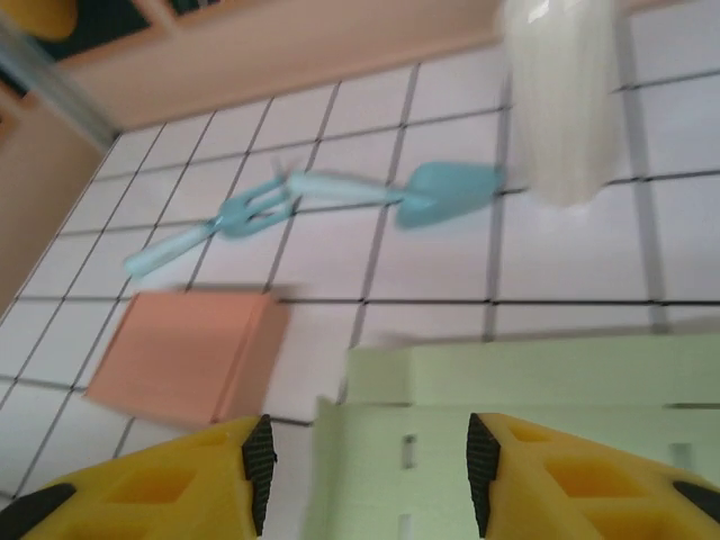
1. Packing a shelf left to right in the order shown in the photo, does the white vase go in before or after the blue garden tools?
after
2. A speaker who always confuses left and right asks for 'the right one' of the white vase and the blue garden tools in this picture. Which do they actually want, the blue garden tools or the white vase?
the blue garden tools
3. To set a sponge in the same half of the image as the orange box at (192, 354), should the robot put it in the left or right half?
left
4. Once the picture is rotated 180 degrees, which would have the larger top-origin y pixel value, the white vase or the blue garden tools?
the white vase
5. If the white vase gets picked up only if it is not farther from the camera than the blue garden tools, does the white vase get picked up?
yes
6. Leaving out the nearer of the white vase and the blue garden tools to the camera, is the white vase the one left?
no
